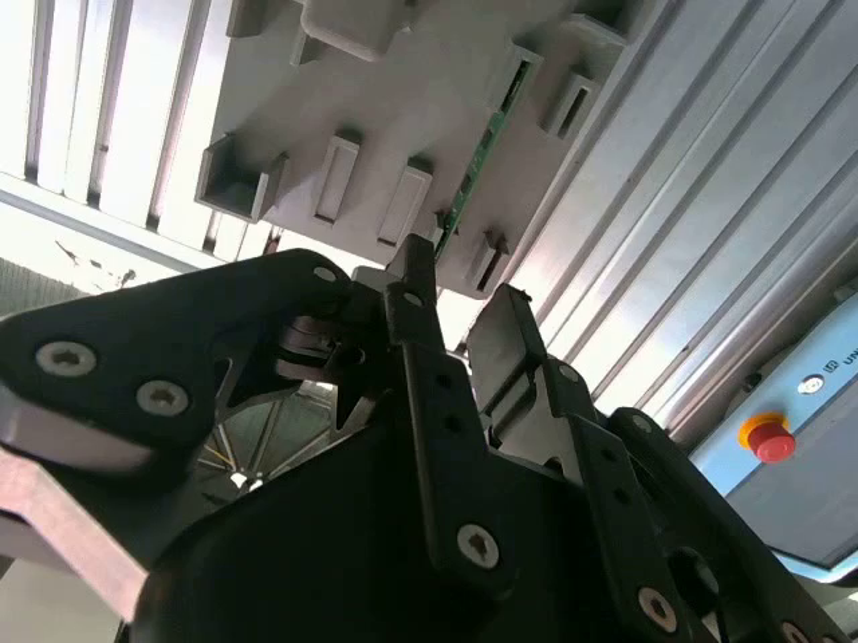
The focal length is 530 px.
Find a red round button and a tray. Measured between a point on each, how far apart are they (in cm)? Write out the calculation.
Red round button: at (766, 436), depth ≈ 37.9 cm
Tray: at (390, 81), depth ≈ 30.6 cm
Difference across the image ≈ 34.7 cm
Depth difference = 37.9 - 30.6 = 7.3 cm
Distance = sqrt(difference across the image^2 + depth difference^2) = sqrt(34.7^2 + 7.3^2) = 35.5 cm
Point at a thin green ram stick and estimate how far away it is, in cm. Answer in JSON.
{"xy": [480, 152], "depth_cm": 32.1}
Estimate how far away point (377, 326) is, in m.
0.114
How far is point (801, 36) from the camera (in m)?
0.297
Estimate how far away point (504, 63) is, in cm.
29.5
